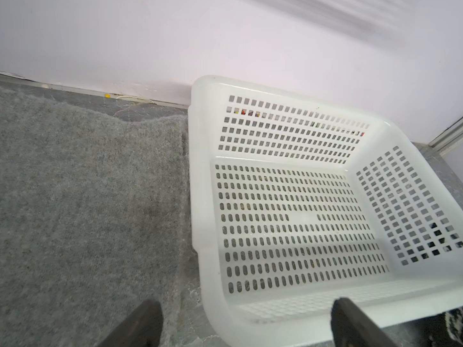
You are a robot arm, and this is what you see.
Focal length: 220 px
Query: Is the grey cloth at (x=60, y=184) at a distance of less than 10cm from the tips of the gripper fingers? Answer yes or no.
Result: No
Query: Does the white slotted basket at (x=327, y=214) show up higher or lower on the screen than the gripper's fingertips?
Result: Higher
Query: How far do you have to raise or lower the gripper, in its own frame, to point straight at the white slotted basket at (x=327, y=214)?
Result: Down by 4.1in
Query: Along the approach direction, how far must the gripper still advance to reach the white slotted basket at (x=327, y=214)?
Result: 9.0in
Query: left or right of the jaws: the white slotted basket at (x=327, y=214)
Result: Right
